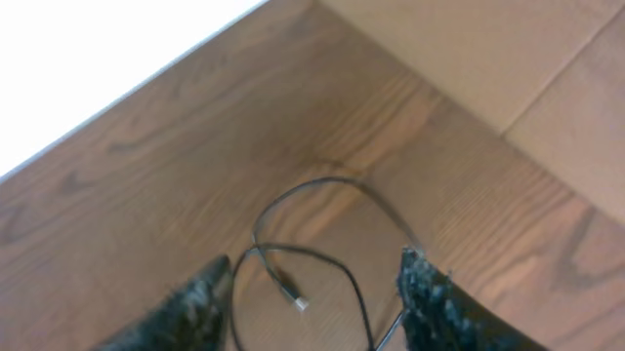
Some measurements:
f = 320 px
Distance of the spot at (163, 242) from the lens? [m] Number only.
0.386
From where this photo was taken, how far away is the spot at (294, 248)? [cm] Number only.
36.8
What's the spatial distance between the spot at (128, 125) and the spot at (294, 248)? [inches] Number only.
12.0
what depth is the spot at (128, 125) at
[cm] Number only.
45.9
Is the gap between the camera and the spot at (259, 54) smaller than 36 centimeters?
No
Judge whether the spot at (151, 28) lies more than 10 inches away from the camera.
Yes
